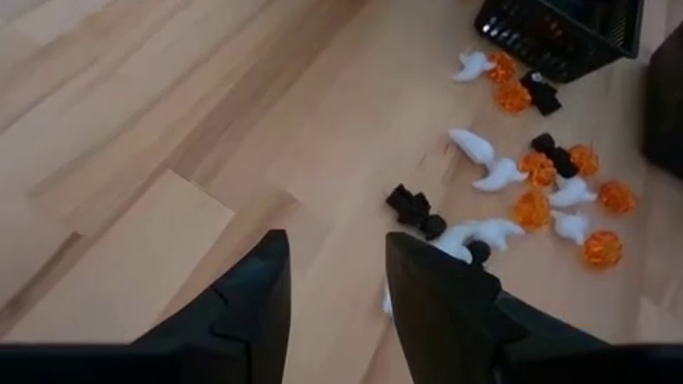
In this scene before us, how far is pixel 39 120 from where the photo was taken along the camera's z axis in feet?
0.692

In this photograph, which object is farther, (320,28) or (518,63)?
(518,63)

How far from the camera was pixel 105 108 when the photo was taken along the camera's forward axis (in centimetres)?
22.6

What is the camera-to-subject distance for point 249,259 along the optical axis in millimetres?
88

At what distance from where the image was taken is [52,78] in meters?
0.223

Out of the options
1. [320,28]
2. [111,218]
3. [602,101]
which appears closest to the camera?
[111,218]

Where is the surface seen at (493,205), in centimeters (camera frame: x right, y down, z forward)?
(9.3, 0.8, 28.6)

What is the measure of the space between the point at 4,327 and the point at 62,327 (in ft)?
0.069

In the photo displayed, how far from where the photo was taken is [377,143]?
277 mm

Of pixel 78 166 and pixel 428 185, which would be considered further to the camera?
pixel 428 185

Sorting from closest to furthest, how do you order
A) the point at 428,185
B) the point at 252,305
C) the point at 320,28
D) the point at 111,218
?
the point at 252,305, the point at 111,218, the point at 428,185, the point at 320,28

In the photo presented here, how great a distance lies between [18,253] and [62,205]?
0.027 metres

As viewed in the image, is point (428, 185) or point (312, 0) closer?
point (428, 185)

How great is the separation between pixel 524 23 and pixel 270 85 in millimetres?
198

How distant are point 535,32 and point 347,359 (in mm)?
270

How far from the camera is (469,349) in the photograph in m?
0.069

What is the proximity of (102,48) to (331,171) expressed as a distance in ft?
0.480

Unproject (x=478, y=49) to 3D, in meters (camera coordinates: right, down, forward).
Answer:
(0.104, -0.110, 0.353)

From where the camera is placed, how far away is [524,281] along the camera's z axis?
26.9 centimetres

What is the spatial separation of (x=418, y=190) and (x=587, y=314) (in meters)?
0.121

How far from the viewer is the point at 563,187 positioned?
30.7cm

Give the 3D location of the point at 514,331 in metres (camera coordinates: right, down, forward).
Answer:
(0.023, 0.019, 0.064)

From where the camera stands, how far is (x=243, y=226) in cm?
22.5
